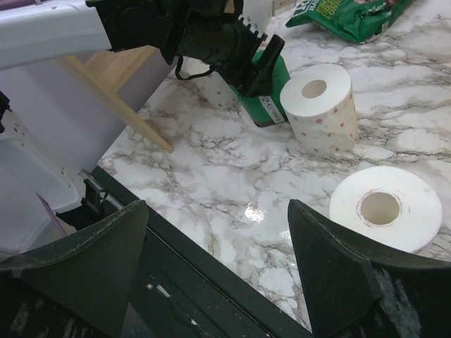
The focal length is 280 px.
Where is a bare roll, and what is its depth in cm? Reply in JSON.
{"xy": [320, 105], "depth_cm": 40.7}
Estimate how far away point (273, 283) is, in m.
0.425
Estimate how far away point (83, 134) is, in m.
0.796
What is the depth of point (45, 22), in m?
0.295
